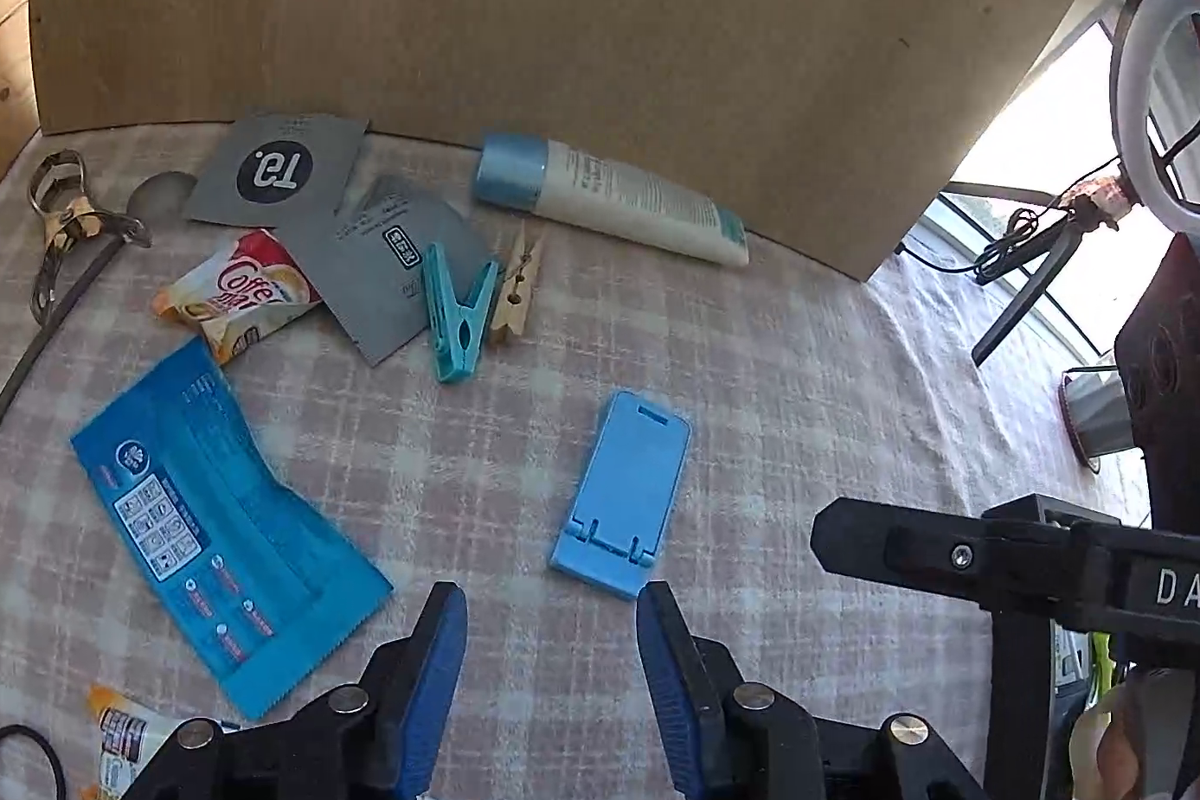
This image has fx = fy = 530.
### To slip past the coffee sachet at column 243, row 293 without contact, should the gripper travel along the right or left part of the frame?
right

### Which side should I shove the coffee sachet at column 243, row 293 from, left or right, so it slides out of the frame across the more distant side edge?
left

